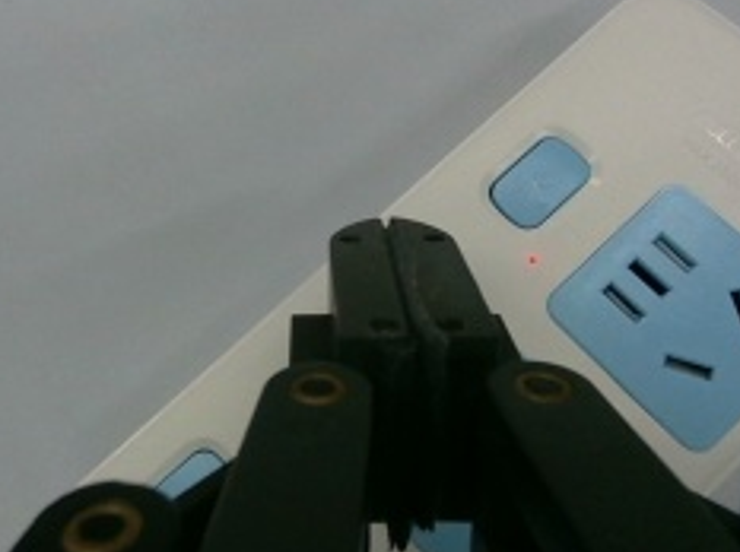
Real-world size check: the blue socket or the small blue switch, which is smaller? small blue switch
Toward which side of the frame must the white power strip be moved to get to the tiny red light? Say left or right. left
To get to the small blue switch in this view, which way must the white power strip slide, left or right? left
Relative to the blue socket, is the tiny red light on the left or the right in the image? left
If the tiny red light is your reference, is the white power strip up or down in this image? up
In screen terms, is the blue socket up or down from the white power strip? down
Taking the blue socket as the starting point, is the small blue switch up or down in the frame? up
